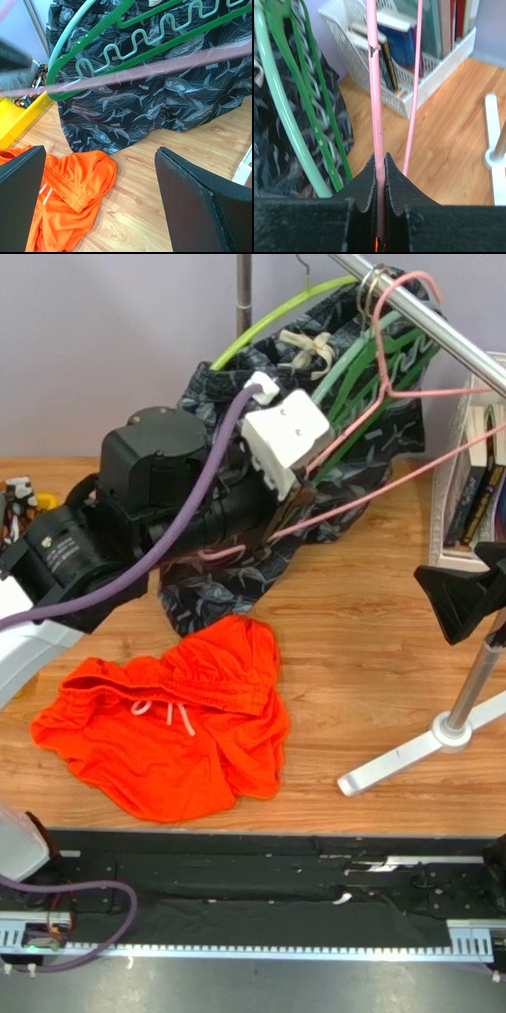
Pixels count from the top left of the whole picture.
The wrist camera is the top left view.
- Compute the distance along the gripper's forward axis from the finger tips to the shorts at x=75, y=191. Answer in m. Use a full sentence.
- Along where the gripper points, the separation between its tips and the shorts at x=75, y=191 is 0.146 m.
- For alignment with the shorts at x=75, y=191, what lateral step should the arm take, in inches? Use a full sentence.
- Centering the tool tip on the shorts at x=75, y=191 calls for a sideways translation of 2.3 in left.
